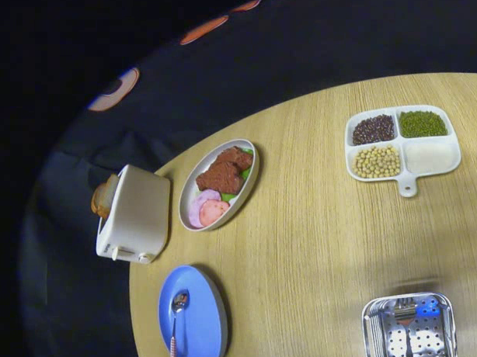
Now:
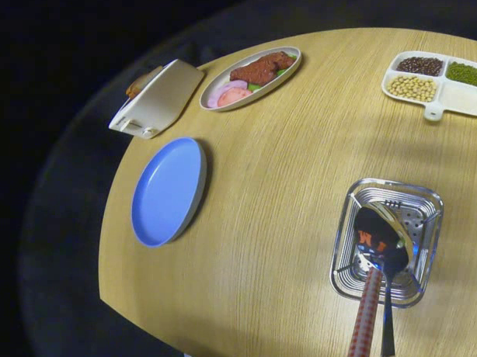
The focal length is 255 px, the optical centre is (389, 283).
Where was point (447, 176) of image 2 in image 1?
[445, 249]
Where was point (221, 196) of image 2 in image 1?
[247, 318]
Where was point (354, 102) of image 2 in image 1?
[328, 197]
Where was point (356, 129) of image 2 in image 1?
[344, 227]
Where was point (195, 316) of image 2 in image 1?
out of view
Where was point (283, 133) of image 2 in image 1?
[277, 247]
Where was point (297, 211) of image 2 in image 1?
[324, 321]
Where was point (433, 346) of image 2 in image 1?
out of view
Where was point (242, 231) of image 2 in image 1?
[281, 348]
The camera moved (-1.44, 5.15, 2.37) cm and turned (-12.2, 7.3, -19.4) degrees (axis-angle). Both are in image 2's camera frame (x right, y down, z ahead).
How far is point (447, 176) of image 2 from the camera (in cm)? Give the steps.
Match in image 1: (445, 249)
Lens distortion: too large to triangulate
Depth by eye ≈ 26.2 cm
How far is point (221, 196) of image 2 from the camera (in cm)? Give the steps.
Match in image 1: (247, 318)
Lens distortion: too large to triangulate
Depth by eye ≈ 28.0 cm
